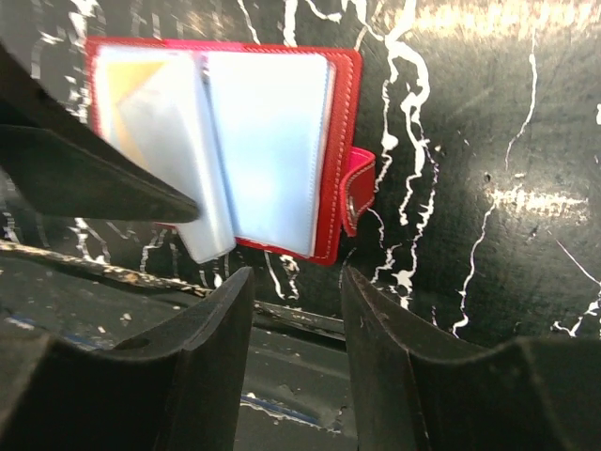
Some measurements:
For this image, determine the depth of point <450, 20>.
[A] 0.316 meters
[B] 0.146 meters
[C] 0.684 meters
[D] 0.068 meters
B
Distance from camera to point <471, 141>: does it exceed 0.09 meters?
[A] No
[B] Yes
B
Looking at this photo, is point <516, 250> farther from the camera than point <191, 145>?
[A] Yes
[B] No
B
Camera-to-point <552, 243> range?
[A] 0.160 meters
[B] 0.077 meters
A
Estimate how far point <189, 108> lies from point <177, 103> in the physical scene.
0.007 meters
